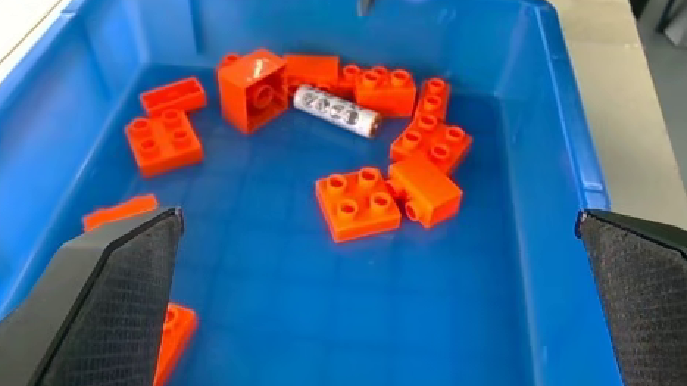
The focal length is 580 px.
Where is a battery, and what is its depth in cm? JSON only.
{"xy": [336, 109], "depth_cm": 28.6}
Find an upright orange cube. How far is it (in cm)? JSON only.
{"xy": [252, 89], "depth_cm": 28.2}
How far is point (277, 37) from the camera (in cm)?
31.0
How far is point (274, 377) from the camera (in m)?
0.21
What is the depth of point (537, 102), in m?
0.25
